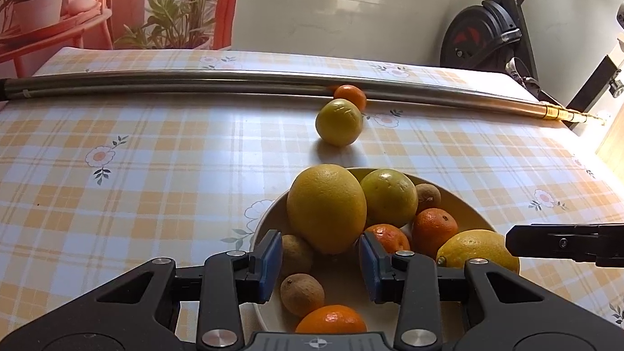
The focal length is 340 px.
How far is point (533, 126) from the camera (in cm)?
47.2
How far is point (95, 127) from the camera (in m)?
0.30
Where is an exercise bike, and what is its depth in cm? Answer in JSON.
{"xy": [487, 37], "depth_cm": 116.9}
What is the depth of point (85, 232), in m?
0.21
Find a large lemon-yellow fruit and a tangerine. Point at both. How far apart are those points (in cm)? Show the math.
Large lemon-yellow fruit: pixel (326, 200), depth ≈ 21.2 cm
Tangerine: pixel (336, 319), depth ≈ 15.5 cm
Offset across the image ≈ 5.4 cm
Depth offset = 21.2 − 15.5 = 5.7 cm
Straight-line distance = √(offset across the image² + depth offset²) = √(5.4² + 5.7²) = 7.9 cm
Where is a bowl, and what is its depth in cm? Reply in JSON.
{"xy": [338, 276], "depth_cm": 22.3}
